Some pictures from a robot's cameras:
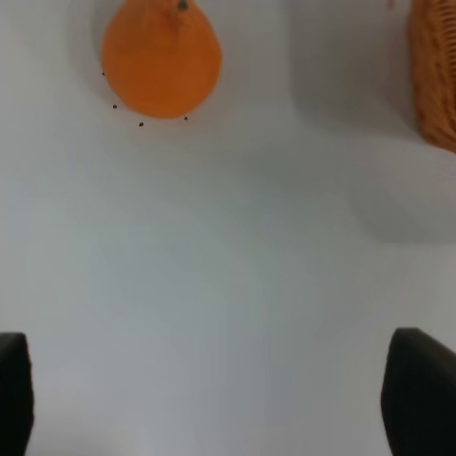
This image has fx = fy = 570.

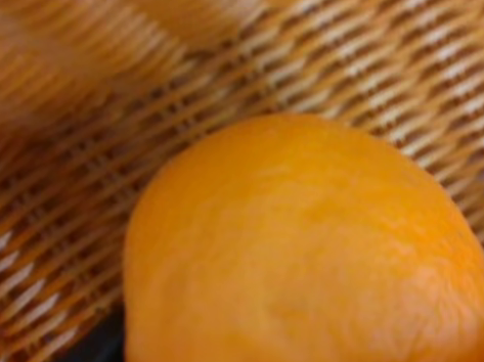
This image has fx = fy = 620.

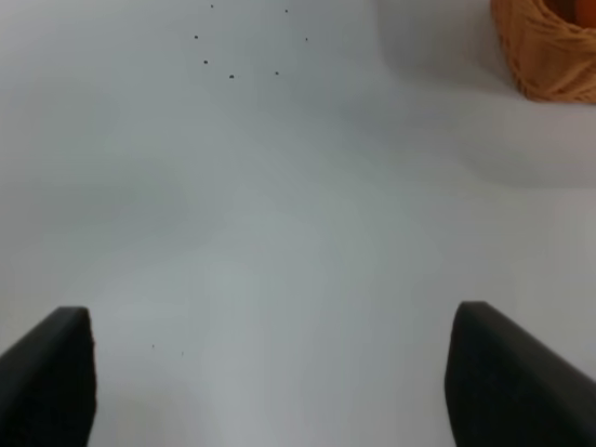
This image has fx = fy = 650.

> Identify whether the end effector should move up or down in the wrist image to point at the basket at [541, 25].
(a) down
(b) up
b
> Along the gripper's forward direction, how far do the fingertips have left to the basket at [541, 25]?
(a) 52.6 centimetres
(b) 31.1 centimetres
b
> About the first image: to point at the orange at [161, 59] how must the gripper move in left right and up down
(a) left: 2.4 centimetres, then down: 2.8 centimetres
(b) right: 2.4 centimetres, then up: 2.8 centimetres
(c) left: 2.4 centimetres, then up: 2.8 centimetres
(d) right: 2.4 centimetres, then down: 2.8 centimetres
c
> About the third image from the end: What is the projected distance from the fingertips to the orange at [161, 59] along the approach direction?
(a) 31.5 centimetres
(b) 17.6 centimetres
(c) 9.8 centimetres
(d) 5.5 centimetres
a
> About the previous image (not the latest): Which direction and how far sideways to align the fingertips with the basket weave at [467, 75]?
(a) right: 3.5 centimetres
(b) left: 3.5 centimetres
a
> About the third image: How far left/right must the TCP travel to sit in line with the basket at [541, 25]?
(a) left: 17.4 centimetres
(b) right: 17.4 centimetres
b
